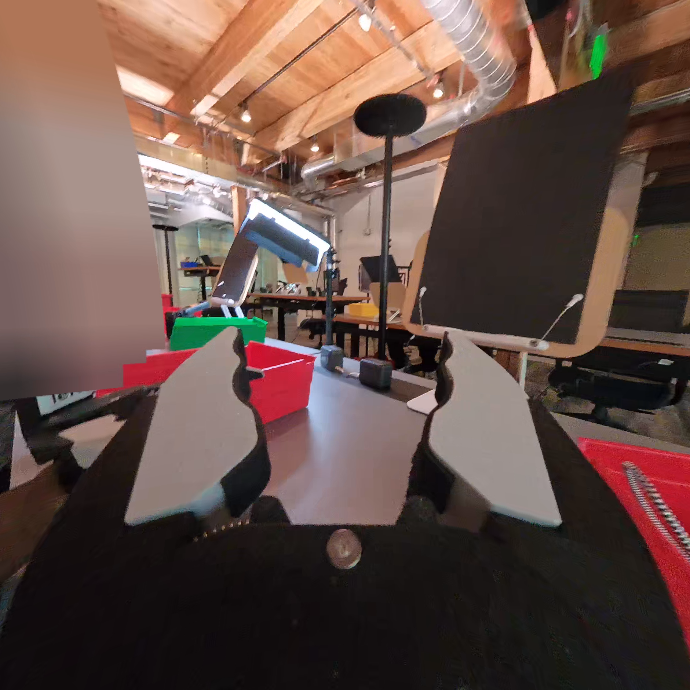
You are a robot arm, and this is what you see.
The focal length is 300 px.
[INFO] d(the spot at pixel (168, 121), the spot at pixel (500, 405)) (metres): 5.9
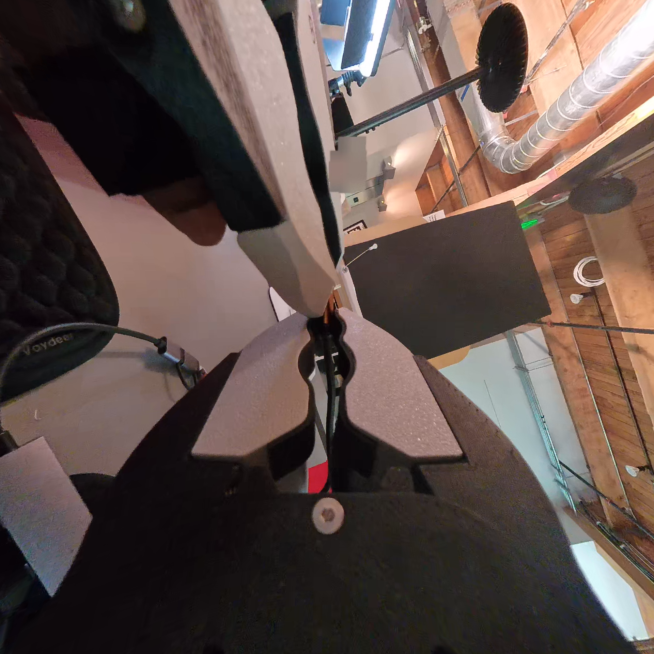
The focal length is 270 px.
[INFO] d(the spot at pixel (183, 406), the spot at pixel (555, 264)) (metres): 4.9
